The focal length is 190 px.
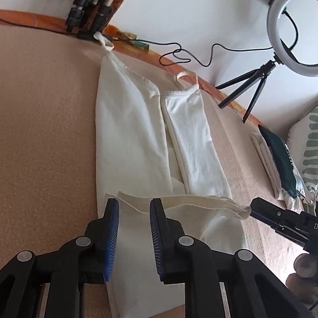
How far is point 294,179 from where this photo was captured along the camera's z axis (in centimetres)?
42.5

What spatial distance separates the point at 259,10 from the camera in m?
0.338

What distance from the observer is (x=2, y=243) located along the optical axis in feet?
0.311

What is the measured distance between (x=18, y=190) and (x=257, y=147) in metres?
0.529

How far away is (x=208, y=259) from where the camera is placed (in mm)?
70

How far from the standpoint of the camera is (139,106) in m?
0.239

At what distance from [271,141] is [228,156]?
223 mm

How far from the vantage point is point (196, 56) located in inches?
18.23

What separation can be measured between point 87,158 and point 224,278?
0.154m

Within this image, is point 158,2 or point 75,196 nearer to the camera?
point 75,196

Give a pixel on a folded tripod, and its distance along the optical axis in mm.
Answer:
(104, 10), 267 mm

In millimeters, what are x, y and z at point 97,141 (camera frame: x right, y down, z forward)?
(-61, -17, 187)

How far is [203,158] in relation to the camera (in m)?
0.281

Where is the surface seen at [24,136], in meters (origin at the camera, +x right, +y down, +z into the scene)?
(-0.123, -0.020, 0.145)

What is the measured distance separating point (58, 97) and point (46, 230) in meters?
0.147

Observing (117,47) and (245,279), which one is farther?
(117,47)

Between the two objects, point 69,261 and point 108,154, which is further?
point 108,154

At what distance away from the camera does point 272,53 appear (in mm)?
464

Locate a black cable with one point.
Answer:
(176, 53)
